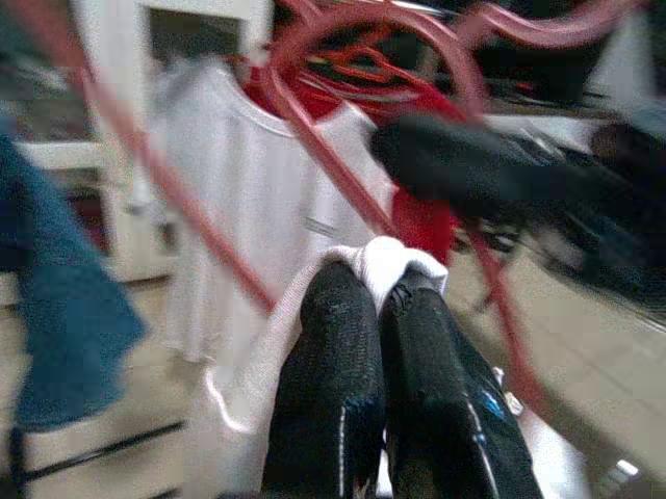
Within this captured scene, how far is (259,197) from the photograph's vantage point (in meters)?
0.580

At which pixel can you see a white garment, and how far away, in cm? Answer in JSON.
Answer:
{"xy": [387, 259], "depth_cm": 8.4}

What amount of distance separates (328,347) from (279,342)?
0.125 feet

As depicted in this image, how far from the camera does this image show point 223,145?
0.552m

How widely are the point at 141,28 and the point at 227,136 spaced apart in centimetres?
59.0

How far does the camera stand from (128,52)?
939 mm

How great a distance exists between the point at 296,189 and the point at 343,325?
1.703ft

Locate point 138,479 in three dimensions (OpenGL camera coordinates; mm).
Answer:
(-382, -451, -816)

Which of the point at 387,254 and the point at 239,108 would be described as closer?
the point at 387,254

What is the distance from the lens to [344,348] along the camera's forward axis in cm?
6.4

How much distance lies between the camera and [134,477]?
0.818 meters

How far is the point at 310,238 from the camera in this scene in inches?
23.73

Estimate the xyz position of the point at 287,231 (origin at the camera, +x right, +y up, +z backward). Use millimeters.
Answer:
(-68, 24, -602)

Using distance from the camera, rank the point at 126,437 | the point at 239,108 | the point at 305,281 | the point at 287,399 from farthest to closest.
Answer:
the point at 126,437 > the point at 239,108 > the point at 305,281 > the point at 287,399

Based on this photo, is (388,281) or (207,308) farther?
(207,308)

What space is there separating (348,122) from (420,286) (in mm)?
485

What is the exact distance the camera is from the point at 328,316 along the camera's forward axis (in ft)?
0.230

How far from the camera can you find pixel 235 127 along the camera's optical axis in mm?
543
